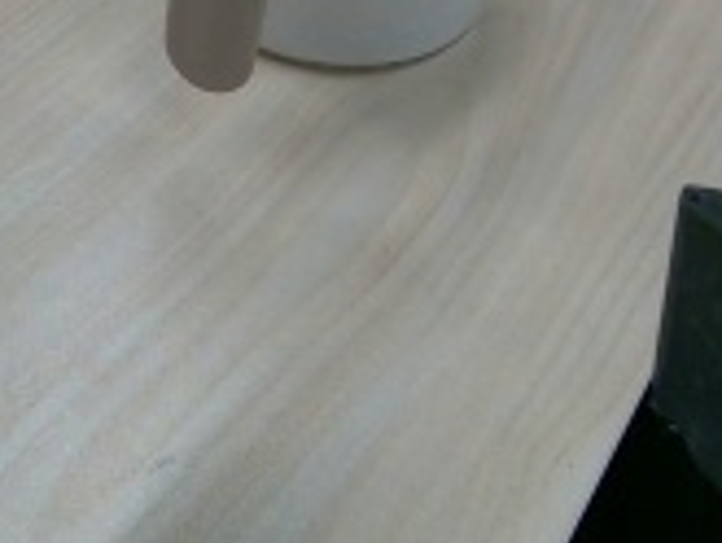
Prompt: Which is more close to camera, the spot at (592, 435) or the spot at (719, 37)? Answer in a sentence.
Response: Comparing the spot at (592, 435) with the spot at (719, 37), the nearer to the camera is the spot at (592, 435).

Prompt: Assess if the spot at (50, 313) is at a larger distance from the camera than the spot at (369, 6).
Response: No.

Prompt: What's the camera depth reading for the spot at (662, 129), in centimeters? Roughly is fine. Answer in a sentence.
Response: The z-distance from the camera to the spot at (662, 129) is 22 centimetres.

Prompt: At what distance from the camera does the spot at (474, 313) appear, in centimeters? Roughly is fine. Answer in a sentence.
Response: The spot at (474, 313) is at a depth of 19 centimetres.

